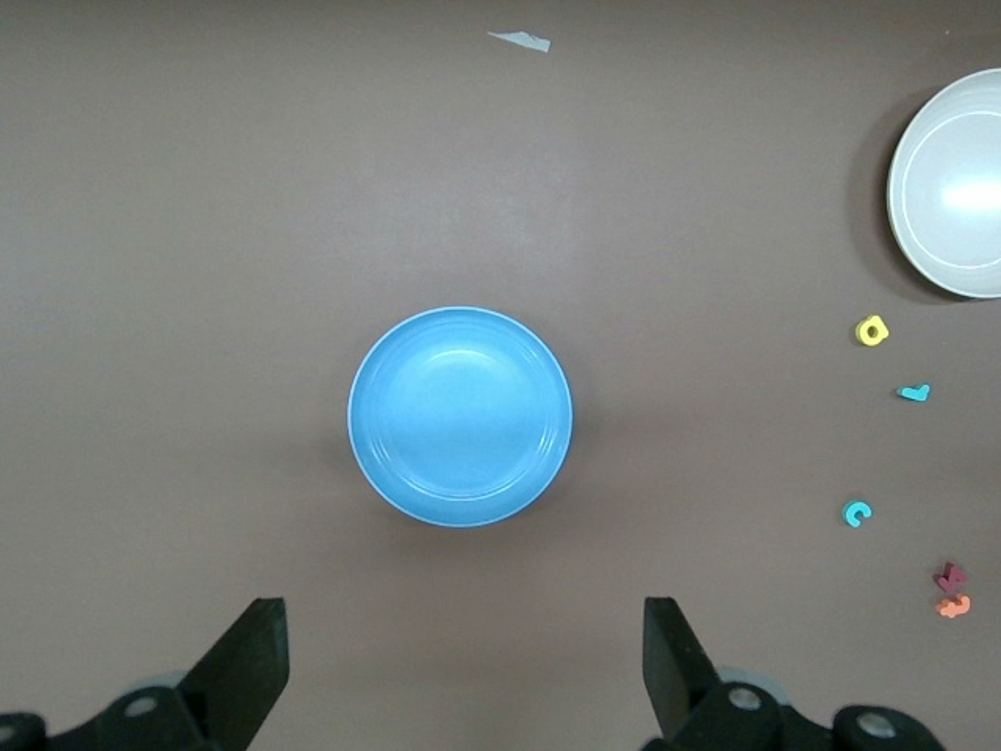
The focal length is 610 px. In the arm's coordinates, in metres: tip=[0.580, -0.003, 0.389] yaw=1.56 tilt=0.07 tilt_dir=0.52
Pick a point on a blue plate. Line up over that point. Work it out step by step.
Blue plate: pixel (460, 413)
Spot straight below the gripper: (480, 388)
Error right in the image ≈ -0.018 m
Error up in the image ≈ -0.022 m
Image right, in the arm's axes = (cos(yaw), sin(yaw)) = (cos(1.56), sin(1.56)) = (0.011, 1.000)
Image up, in the arm's axes = (-sin(yaw), cos(yaw)) = (-1.000, 0.011)
Move = error right · image right + error up · image up = -0.018 · (0.011, 1.000) + (-0.022) · (-1.000, 0.011) = (0.022, -0.018) m
Goal = tip + move = (0.580, -0.003) + (0.022, -0.018) = (0.602, -0.021) m
Distance to move = √(0.022² + (-0.018)²) = 0.028 m
Lined up to begin with (within 0.02 m)? 0.028 ≥ 0.02, so no
